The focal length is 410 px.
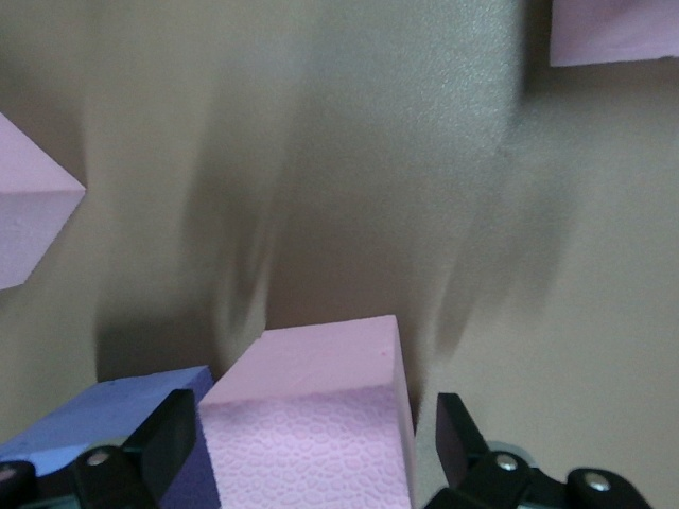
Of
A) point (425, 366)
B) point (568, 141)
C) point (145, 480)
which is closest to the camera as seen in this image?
point (145, 480)

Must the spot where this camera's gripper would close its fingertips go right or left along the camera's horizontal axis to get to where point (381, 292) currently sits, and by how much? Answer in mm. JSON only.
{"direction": "right", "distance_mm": 27}

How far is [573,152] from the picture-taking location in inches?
6.24

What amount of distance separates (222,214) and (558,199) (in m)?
0.140

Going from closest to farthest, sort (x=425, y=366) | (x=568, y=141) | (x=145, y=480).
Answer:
1. (x=145, y=480)
2. (x=568, y=141)
3. (x=425, y=366)

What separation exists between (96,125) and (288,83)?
0.089 m

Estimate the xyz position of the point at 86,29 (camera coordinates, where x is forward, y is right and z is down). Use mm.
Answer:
(175, -110, -99)

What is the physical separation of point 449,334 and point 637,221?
8.6 cm

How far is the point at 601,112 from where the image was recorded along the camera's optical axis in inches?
6.11

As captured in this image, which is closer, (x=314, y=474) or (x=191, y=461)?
(x=314, y=474)

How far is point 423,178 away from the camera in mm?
167

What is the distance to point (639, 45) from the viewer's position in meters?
0.136

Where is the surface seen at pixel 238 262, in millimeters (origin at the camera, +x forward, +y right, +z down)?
(183, -47, 2)

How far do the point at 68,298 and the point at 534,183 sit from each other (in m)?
0.217

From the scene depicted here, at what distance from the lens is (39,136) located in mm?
186

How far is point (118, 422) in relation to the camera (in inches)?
6.01

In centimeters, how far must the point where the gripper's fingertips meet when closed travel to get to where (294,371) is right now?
3.8

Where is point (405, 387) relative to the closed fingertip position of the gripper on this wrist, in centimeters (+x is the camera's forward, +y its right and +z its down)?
(1.2, 3.7, -0.7)

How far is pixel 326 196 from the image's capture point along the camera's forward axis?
17.4cm

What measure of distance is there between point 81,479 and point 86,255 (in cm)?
12.5

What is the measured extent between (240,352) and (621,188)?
17.4cm

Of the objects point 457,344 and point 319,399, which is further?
point 457,344

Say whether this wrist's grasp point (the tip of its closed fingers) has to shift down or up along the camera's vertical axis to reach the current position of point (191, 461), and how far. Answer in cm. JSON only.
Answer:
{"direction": "down", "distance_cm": 1.9}

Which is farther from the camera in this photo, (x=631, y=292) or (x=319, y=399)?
(x=631, y=292)

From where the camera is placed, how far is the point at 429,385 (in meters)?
0.181

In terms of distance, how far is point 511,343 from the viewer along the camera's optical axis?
0.569ft

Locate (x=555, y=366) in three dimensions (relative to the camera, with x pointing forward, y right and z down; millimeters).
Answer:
(173, 90, 45)
